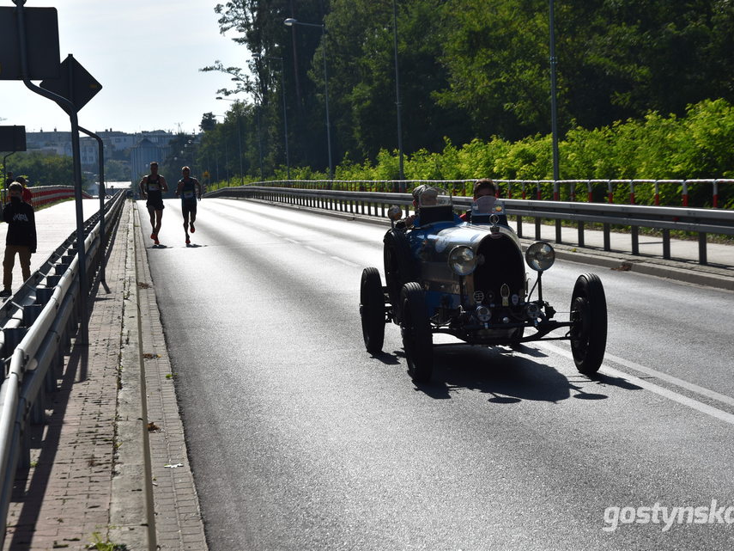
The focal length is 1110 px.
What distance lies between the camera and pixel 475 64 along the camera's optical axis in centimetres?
6454

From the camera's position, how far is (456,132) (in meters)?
78.7

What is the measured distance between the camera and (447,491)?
5.69 meters

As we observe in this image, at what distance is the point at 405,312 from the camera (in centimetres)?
876

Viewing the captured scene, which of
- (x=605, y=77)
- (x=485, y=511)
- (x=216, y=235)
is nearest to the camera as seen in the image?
(x=485, y=511)

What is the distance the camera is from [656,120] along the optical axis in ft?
102

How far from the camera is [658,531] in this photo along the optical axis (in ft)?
16.2

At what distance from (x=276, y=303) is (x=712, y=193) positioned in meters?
10.2

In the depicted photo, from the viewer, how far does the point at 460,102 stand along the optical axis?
6798cm

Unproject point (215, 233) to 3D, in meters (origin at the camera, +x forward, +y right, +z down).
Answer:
(32.79, -4.48, -1.24)

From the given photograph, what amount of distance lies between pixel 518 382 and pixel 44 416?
12.0ft

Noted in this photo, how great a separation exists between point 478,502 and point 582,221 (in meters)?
15.6

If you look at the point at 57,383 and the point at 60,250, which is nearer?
the point at 57,383

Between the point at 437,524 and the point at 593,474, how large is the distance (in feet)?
3.73

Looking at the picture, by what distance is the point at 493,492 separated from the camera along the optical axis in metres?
5.65

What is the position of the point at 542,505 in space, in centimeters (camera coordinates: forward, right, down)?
(538, 85, 112)

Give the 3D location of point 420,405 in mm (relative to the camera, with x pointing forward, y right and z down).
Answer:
(7870, 378, 920)

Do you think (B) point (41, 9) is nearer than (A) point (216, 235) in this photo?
Yes

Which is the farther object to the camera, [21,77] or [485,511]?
[21,77]

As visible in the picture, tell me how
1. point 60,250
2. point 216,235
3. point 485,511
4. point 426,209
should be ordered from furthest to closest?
point 216,235, point 60,250, point 426,209, point 485,511

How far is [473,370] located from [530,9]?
5726 cm

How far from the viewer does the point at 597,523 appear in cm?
508

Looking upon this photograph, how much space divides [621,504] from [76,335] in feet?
20.4
